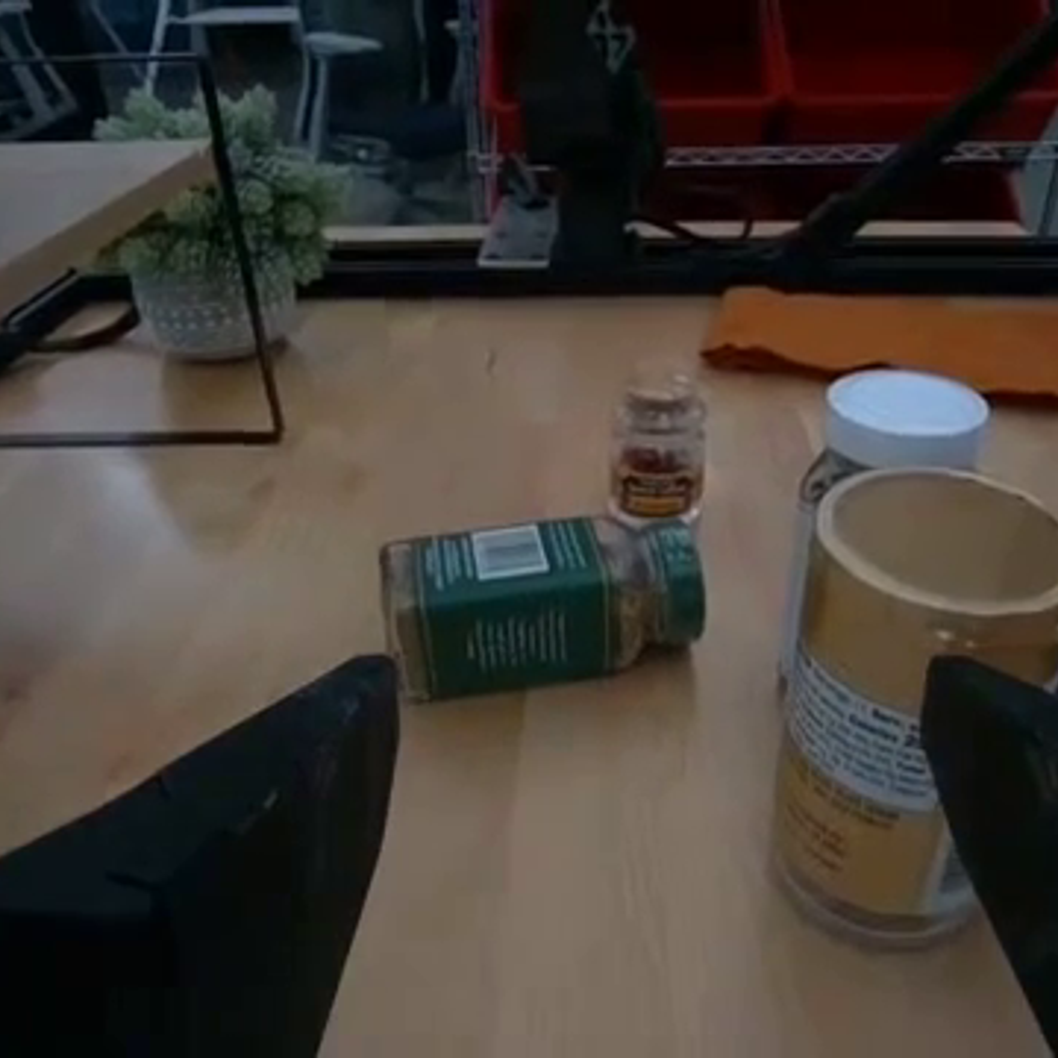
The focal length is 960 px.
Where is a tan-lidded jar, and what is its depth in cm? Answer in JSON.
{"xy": [947, 568], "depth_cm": 22.6}
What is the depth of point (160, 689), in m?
0.33
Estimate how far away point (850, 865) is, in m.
0.23
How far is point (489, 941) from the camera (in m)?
0.25
